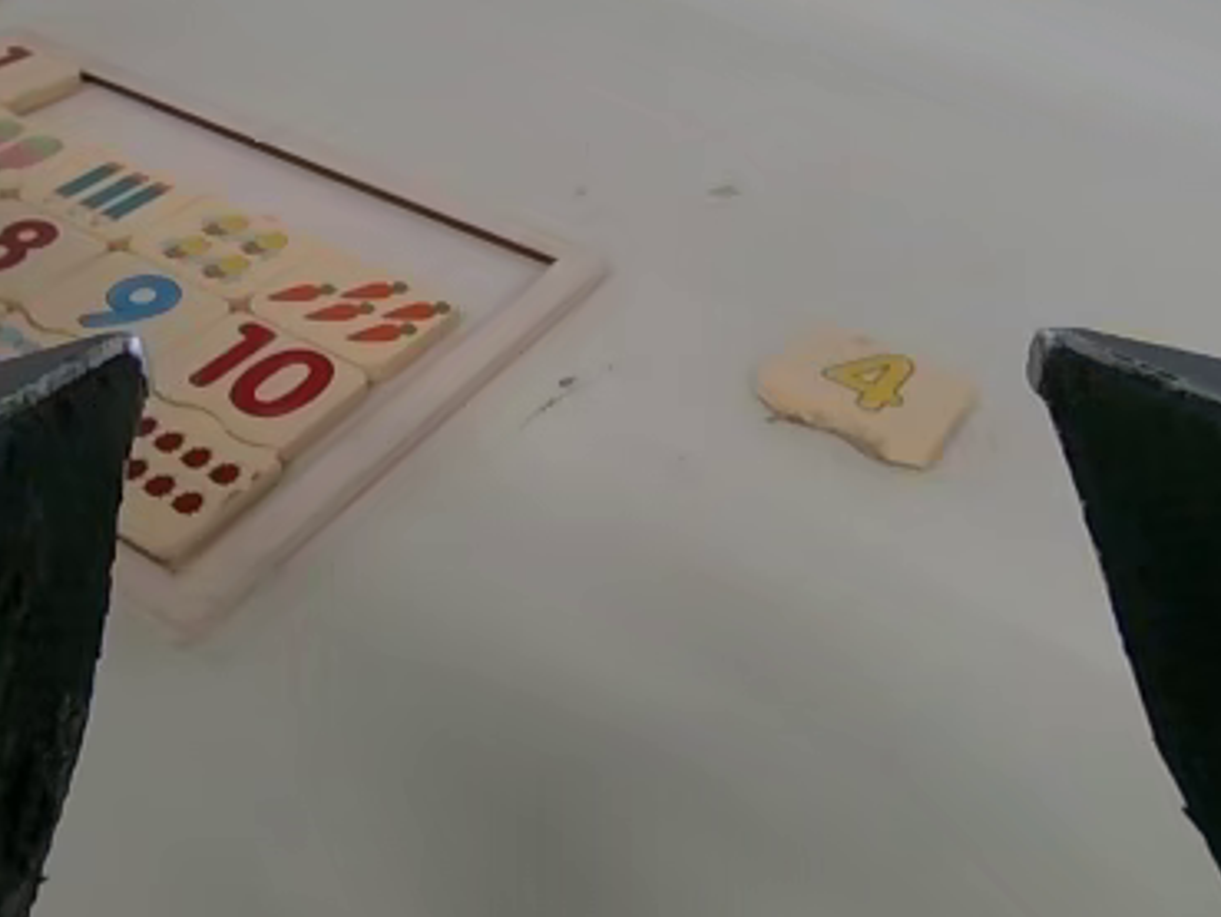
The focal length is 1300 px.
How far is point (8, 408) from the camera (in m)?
0.079
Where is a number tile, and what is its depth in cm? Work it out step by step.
Position in the image: (838, 382)
Edge pixels: (776, 357), (950, 430)
Apparent span = sqrt((950 - 776)**2 + (430 - 357)**2) = 189 px
Real span ~ 3.6 cm
Distance = focal length * real span / apparent span = 1300 * 3.6 / 189 = 24.8 cm
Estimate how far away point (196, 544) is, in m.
0.219
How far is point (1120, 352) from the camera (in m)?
0.089
